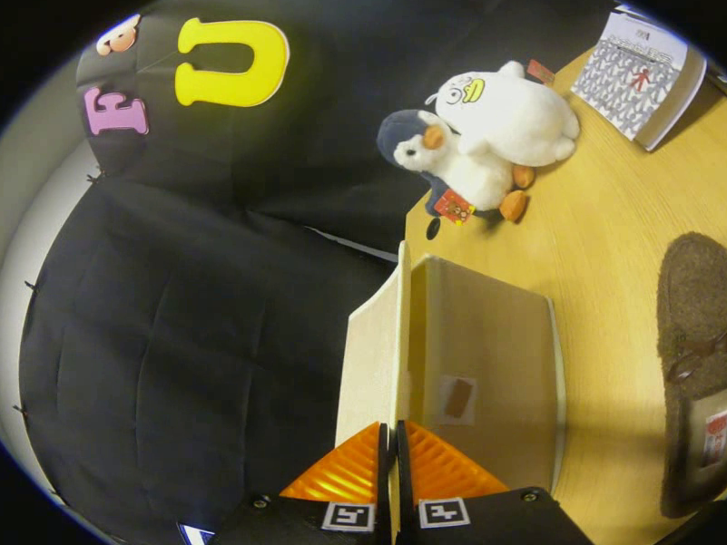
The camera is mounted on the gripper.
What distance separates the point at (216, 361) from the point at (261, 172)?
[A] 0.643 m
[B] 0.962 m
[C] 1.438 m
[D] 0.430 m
[A] 0.643 m
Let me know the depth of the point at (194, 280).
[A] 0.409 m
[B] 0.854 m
[B] 0.854 m
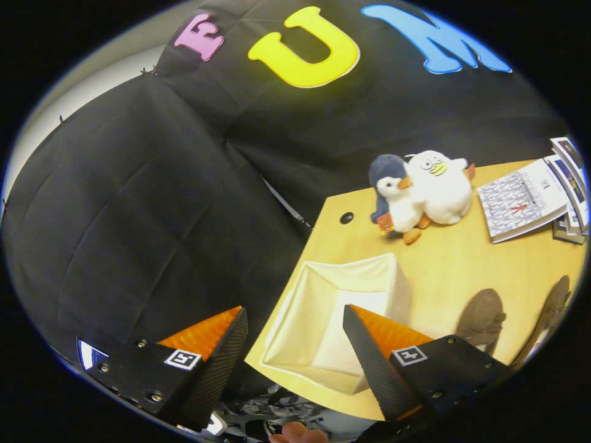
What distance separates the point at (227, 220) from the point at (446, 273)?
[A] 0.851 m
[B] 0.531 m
[A] 0.851 m
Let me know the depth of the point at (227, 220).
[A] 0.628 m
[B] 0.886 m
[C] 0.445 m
[B] 0.886 m
